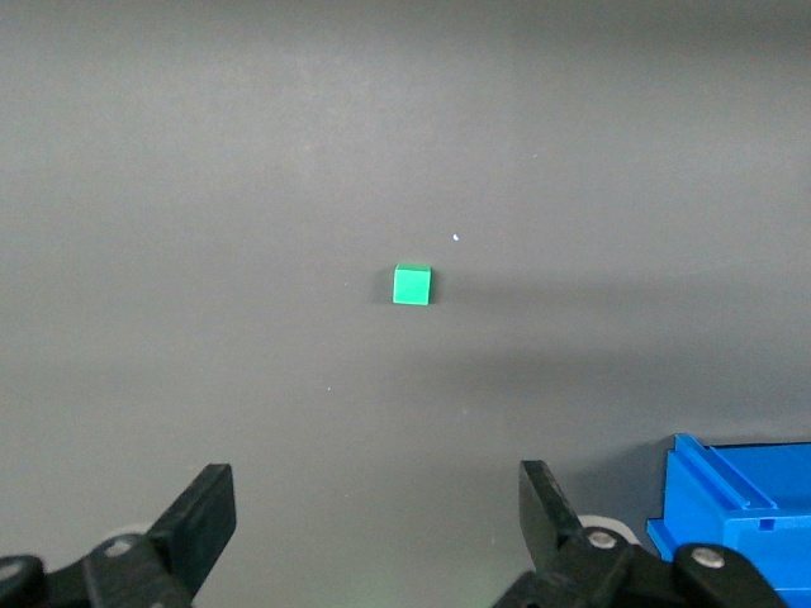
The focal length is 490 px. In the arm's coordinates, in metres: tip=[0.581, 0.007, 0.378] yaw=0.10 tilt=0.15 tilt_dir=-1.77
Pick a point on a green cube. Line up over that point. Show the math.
Green cube: at (412, 279)
Spot straight below the gripper: (414, 292)
Offset right in the picture ≈ -0.002 m
Offset up in the picture ≈ 0.014 m
Picture right, in the arm's axes = (cos(yaw), sin(yaw)) = (cos(0.10), sin(0.10)) = (0.995, 0.100)
Picture up, in the arm's axes = (-sin(yaw), cos(yaw)) = (-0.100, 0.995)
Move = offset right × picture right + offset up × picture up = -0.002 × (0.995, 0.100) + 0.014 × (-0.100, 0.995) = (-0.003, 0.014) m
Goal = tip + move = (0.581, 0.007) + (-0.003, 0.014) = (0.578, 0.021) m
Distance to move = √((-0.003)² + 0.014²) = 0.014 m
Lined up to begin with (within 0.02 m)? 0.014 < 0.02, so yes
